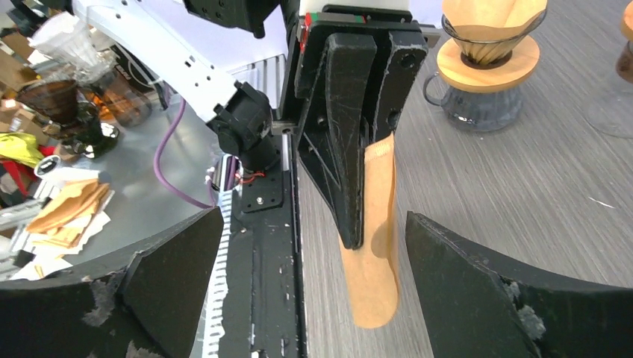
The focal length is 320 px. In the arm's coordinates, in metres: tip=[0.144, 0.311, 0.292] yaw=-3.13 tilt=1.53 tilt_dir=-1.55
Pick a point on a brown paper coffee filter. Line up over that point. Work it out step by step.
Brown paper coffee filter: at (487, 20)
Spot straight below the gripper: (348, 282)
Offset right in the picture ≈ 0.172 m
Offset up in the picture ≈ 0.287 m
Picture right, in the arm's axes = (cos(yaw), sin(yaw)) = (cos(-3.13), sin(-3.13)) = (-1.000, -0.012)
Picture up, in the arm's axes = (-sin(yaw), cos(yaw)) = (0.012, -1.000)
Move = offset right · picture right + offset up · picture up = 0.172 · (-1.000, -0.012) + 0.287 · (0.012, -1.000) = (-0.169, -0.289) m
Goal = tip + move = (0.144, 0.311) + (-0.169, -0.289) = (-0.025, 0.022) m
Distance to move = √((-0.169)² + (-0.289)²) = 0.335 m
Lined up before moving (within 0.02 m)? 0.335 ≥ 0.02, so no
